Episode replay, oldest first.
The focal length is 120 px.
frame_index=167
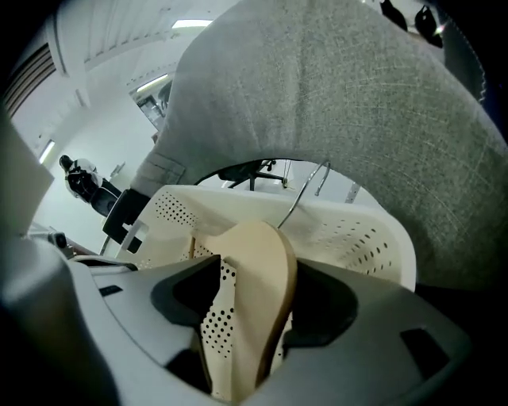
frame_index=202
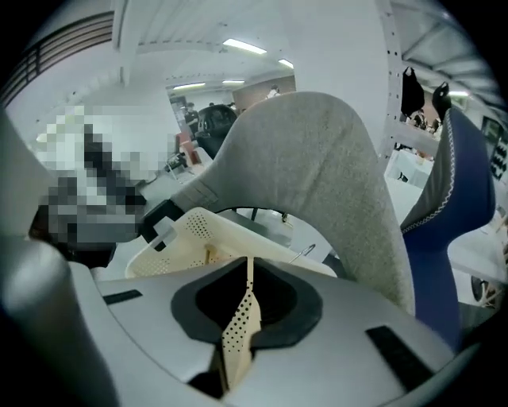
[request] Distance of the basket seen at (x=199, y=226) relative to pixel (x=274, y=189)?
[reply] about 0.226m
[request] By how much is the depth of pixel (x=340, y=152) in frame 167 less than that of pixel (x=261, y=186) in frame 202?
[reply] 0.180m
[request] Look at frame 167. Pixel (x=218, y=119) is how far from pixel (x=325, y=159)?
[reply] about 0.182m
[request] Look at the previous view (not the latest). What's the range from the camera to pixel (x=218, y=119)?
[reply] about 0.180m
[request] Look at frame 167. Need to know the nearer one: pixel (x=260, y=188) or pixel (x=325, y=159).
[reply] pixel (x=325, y=159)
